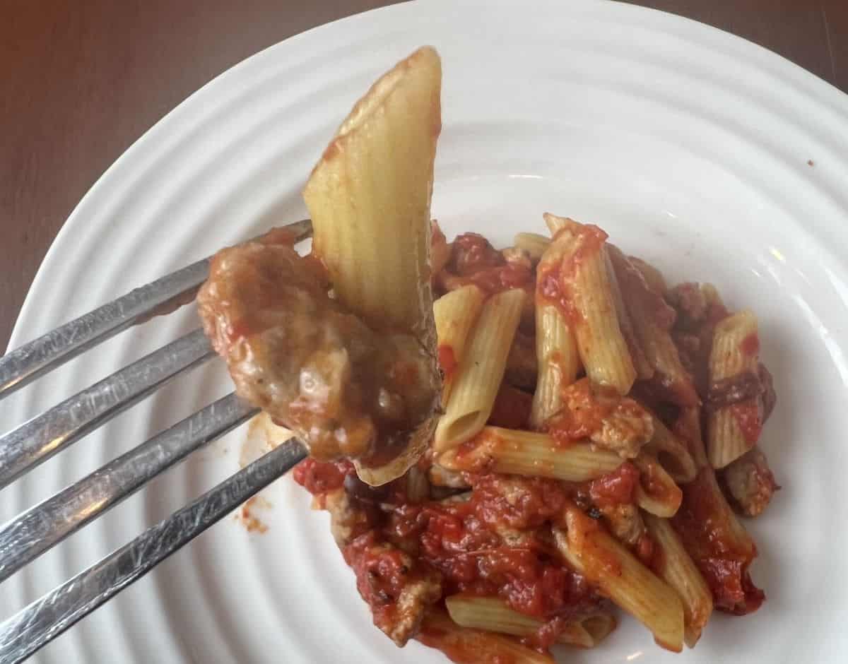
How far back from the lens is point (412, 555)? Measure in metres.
Point (412, 555) sits about 0.175 metres away.

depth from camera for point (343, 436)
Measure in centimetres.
12.6 centimetres, roughly.

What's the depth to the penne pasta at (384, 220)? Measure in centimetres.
I'd say 13.1 centimetres.

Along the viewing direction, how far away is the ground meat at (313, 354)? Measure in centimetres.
The depth is 12.6 centimetres.

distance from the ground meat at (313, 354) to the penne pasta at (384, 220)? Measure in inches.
Estimated: 0.7 inches.

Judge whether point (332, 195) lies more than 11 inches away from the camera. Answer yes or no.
no

